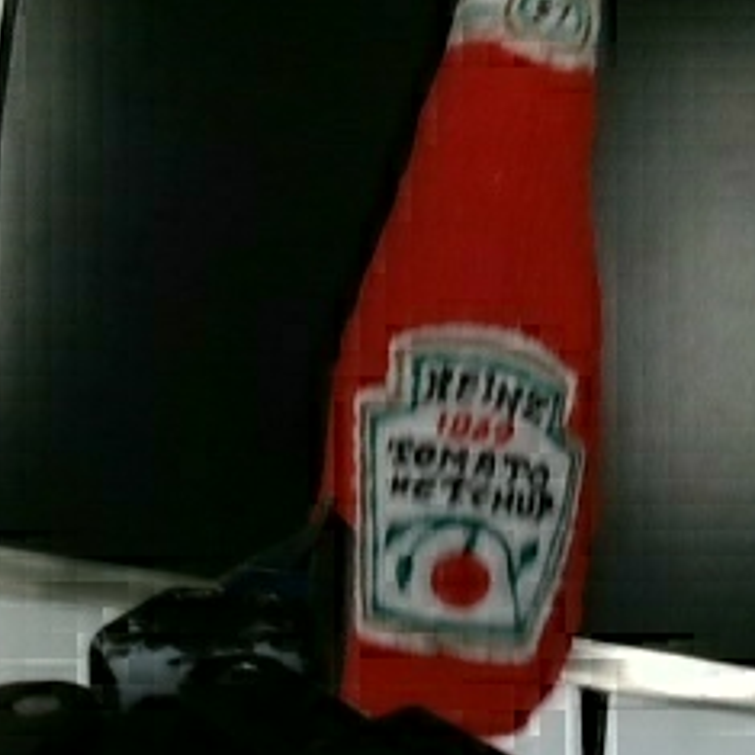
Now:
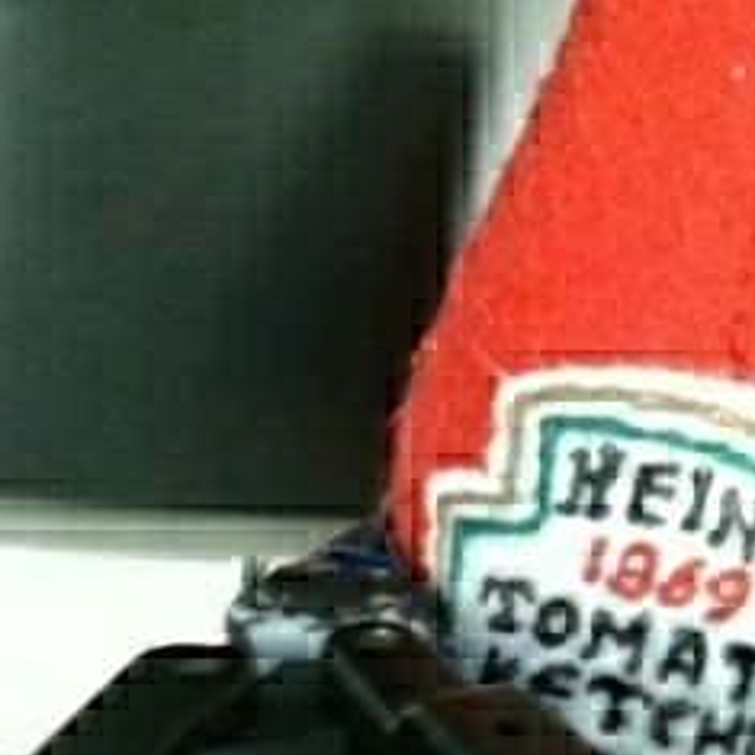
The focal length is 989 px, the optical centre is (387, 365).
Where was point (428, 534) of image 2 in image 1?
moved
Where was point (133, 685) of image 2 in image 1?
on the gripper
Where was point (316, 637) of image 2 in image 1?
moved
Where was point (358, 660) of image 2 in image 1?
on the gripper
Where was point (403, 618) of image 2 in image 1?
on the gripper
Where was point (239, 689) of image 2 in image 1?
on the gripper
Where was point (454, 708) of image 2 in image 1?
on the gripper
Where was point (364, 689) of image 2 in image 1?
on the gripper
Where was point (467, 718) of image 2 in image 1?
on the gripper
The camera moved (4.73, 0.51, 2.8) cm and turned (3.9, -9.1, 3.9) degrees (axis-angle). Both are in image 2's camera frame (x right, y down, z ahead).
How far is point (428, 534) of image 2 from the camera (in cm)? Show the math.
Same point in image 1: it moved, so can't triangulate
Depth by eye ~ 12.6 cm
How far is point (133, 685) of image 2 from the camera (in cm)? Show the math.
Same point in image 1: it moves with the camera, so can't triangulate
Depth by eye ~ 10.0 cm
